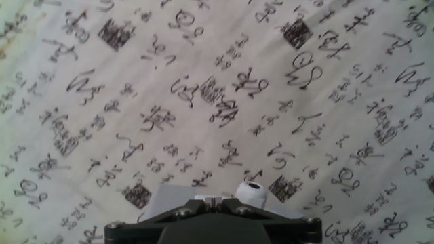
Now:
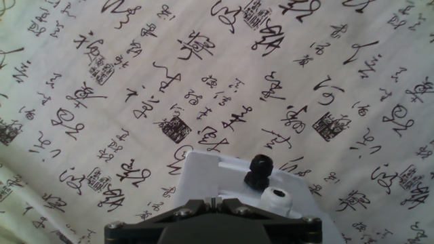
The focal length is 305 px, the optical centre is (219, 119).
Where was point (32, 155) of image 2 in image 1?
out of view
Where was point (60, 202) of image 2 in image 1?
out of view
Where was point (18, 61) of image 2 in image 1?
out of view
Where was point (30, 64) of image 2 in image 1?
out of view
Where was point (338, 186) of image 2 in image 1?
hidden
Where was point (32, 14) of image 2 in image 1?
out of view
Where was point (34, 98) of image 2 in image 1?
out of view
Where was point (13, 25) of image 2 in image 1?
out of view
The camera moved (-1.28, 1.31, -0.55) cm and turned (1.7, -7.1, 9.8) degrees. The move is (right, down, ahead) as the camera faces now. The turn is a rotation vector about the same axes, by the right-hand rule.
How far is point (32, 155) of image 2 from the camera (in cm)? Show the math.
In image 1: out of view, so can't triangulate
Depth by eye: about 41.7 cm
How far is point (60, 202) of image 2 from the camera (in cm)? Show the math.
In image 1: out of view, so can't triangulate
Depth by eye: about 42.6 cm
